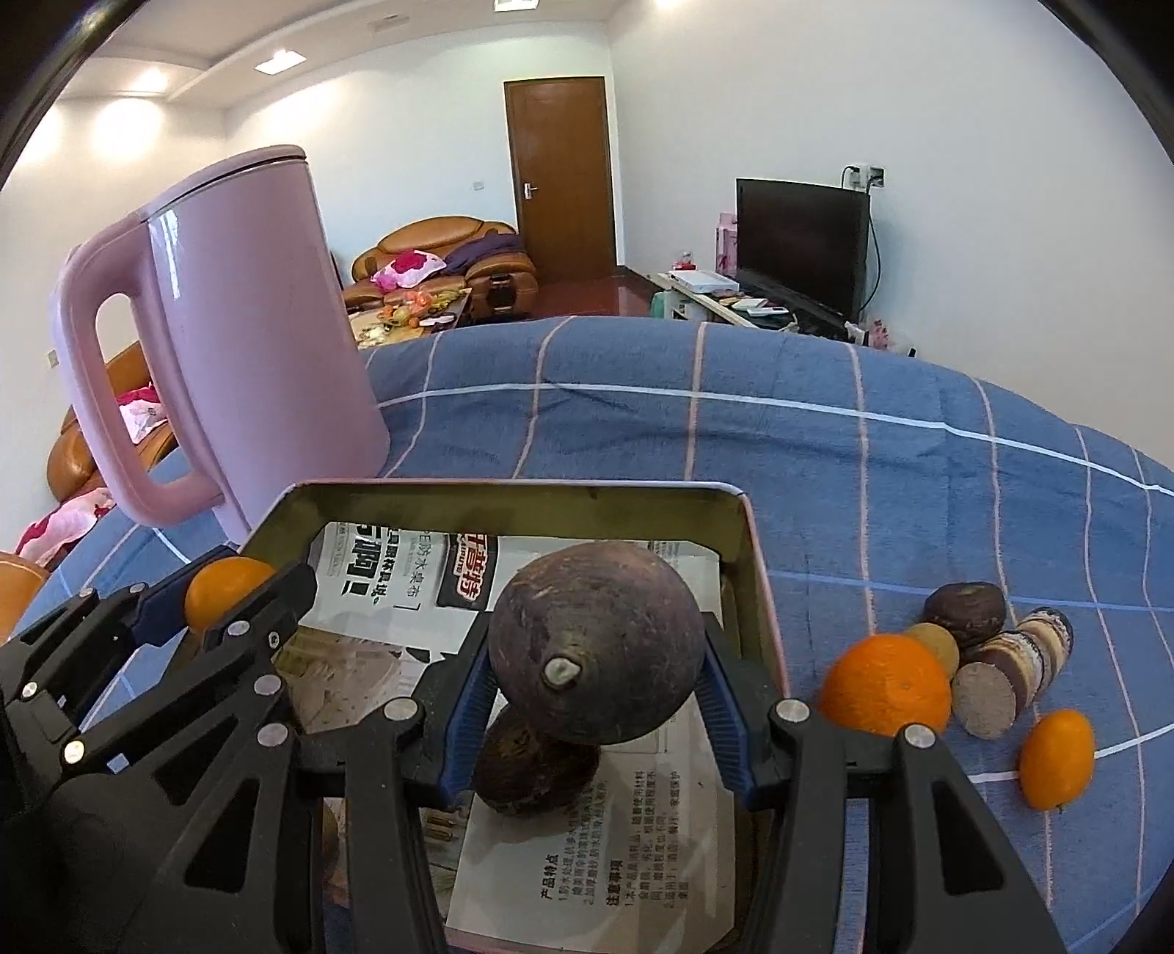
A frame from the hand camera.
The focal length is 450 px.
Question: From the camera's view, which of the two is not the leftmost: the dark television or the round dark purple fruit @ [596, 630]?
Answer: the dark television

Question: After mirroring the image horizontally, which of the two has the larger x coordinate, the small orange fruit @ [886, 684] or the round dark purple fruit @ [596, 630]?
Answer: the round dark purple fruit

Question: Suppose a camera move to centre the dark television is too small. Which side of centre will the dark television still be on, left or right?
Answer: right

Question: Assuming the dark television and the round dark purple fruit @ [596, 630] were identical in real size, which would cover more pixels, the dark television or the round dark purple fruit @ [596, 630]?
Answer: the round dark purple fruit

Question: Suppose the image is cut in two down the middle and only the left piece is saved. Is the part of the blue cloth @ [890, 478] in the saved piece?
Answer: no

